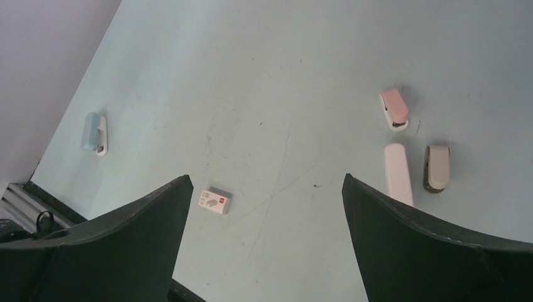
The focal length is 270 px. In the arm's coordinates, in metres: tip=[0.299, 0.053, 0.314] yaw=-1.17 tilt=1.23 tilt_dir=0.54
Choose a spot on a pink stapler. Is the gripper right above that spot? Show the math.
Pink stapler: pixel (395, 109)
Spot straight below the gripper: (337, 218)
Gap right in the picture ≈ 0.100 m
Gap up in the picture ≈ 0.149 m
Picture right, in the arm's axes = (cos(yaw), sin(yaw)) = (cos(-1.17), sin(-1.17)) = (0.390, -0.921)
Picture up, in the arm's axes = (-sin(yaw), cos(yaw)) = (0.921, 0.390)
Move = gap right × picture right + gap up × picture up = 0.100 × (0.390, -0.921) + 0.149 × (0.921, 0.390) = (0.176, -0.034) m
Goal = tip + move = (0.299, 0.053) + (0.176, -0.034) = (0.475, 0.019) m
Length of the move = √(0.176² + (-0.034)²) = 0.179 m
Lined up (within 0.02 m)? 0.179 ≥ 0.02, so no
